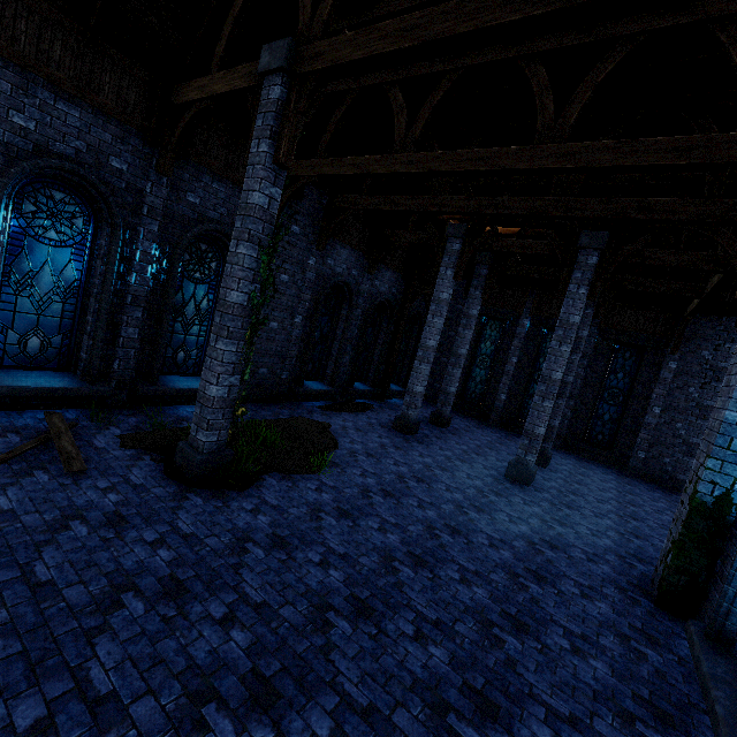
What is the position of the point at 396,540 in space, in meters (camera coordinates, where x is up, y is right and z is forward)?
(-2.82, 0.46, 6.03)

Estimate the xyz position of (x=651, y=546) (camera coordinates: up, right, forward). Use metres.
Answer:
(-4.12, 6.55, 8.53)

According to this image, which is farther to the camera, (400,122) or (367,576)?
(400,122)

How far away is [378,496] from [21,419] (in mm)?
6848

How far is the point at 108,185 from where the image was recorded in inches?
288

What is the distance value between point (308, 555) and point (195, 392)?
6.15m

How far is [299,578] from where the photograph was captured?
15.1ft

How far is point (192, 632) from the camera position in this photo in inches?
139

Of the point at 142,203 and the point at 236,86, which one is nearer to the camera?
the point at 236,86

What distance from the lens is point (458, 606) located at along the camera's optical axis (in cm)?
486

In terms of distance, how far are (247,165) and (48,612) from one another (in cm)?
632

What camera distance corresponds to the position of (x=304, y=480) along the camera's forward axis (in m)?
7.31

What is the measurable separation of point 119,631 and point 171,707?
3.00ft

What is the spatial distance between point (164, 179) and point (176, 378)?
15.6 ft

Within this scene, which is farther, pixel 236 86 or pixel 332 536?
pixel 236 86

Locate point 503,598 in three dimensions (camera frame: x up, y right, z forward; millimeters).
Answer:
(-3285, 1935, 5270)

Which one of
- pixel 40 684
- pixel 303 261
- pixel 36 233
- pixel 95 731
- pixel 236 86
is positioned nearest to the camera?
pixel 95 731

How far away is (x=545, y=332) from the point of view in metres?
18.2

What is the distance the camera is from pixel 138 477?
5930 millimetres

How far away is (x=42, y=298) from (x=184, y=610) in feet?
22.8

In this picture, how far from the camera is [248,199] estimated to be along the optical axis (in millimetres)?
5867

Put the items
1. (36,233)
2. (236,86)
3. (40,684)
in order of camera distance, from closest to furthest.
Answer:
(40,684)
(236,86)
(36,233)

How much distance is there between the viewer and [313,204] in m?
11.6
